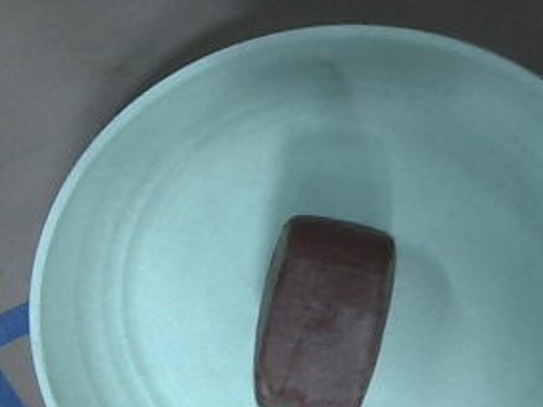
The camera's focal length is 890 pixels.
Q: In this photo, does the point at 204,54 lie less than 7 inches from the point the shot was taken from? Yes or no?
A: no
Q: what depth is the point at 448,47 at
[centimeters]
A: Depth: 24.2 centimeters.
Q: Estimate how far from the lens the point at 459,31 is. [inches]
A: The camera is 10.5 inches from the point at 459,31.
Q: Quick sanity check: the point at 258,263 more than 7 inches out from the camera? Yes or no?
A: yes
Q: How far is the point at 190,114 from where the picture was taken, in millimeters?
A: About 270 millimeters.
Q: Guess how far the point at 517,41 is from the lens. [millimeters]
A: The point at 517,41 sits about 267 millimeters away.
